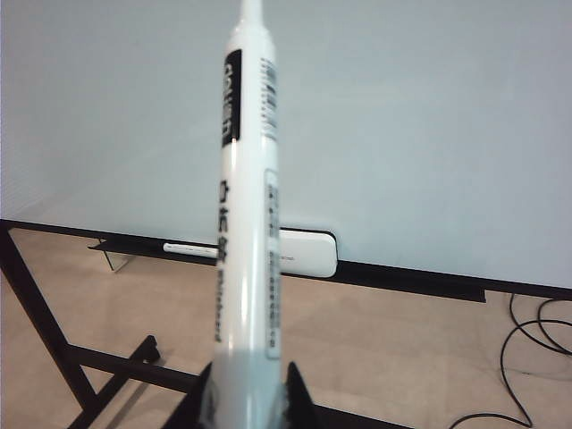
the point at <466, 294>-the marker pen @ <248, 223> closer to camera	The marker pen @ <248, 223>
the point at <206, 80> observed depth	48.6 cm
the point at <100, 332> → the marker pen @ <248, 223> length	164.9 cm
